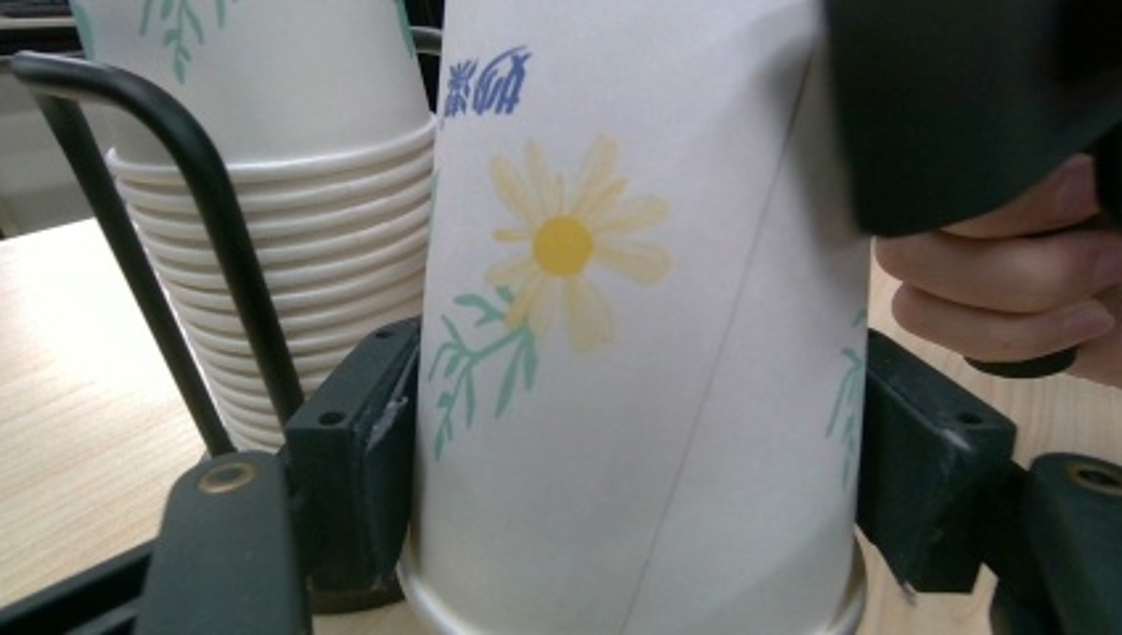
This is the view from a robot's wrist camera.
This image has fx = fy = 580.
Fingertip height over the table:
7.8 cm
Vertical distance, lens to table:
14.0 cm
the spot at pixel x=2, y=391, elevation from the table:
0.0 cm
